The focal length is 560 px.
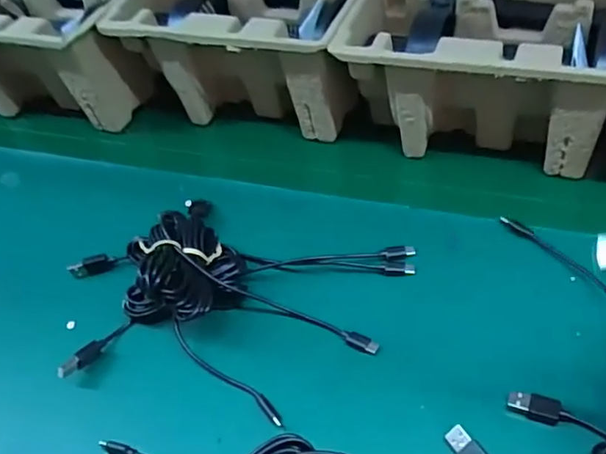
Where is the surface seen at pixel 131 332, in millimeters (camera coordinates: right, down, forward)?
(-123, 78, 420)

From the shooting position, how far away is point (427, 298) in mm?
393

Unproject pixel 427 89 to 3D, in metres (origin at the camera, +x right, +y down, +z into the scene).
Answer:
(0.100, -0.109, 0.450)

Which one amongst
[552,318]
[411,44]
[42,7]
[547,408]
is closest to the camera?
[547,408]

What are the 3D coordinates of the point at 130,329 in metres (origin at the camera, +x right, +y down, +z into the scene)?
(-0.125, 0.076, 0.422)

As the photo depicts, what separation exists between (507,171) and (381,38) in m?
0.163

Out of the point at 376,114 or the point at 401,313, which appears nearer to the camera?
the point at 401,313

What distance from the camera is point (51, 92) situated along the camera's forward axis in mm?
641

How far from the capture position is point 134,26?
522 millimetres

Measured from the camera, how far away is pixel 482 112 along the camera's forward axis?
0.477 m

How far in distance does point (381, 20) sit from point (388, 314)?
0.963 ft

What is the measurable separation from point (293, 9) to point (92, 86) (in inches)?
8.10

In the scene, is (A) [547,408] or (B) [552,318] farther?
(B) [552,318]

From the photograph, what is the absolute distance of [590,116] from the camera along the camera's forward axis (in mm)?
411

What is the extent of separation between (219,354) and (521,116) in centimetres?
31.4

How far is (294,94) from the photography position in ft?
1.693

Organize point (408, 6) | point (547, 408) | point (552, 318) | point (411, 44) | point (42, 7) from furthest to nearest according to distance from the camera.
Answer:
point (42, 7) → point (408, 6) → point (411, 44) → point (552, 318) → point (547, 408)

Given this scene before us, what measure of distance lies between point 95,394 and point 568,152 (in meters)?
0.401

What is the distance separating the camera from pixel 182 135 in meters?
0.610

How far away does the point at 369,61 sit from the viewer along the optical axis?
449 millimetres

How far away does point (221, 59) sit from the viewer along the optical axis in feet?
1.822

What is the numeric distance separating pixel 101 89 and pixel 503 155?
39.0 centimetres

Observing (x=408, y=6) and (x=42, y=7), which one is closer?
(x=408, y=6)
